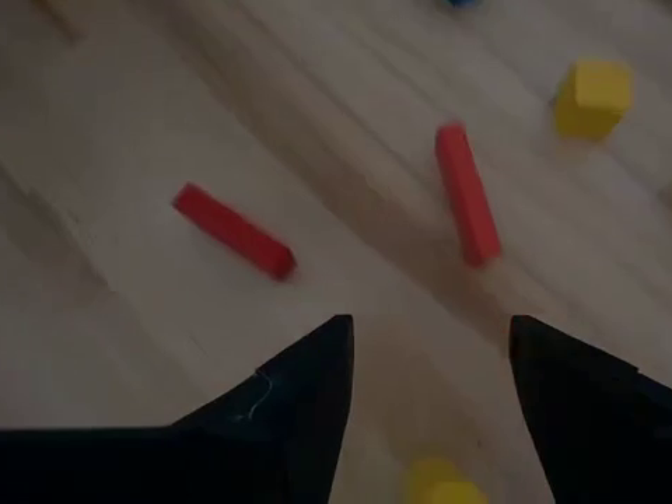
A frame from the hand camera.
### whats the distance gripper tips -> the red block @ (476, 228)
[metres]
0.121 m

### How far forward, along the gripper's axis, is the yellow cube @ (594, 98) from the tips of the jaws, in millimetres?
157 mm

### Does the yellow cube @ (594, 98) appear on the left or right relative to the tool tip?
Right

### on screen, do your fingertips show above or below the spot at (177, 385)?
Above

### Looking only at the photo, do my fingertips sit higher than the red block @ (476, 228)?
No

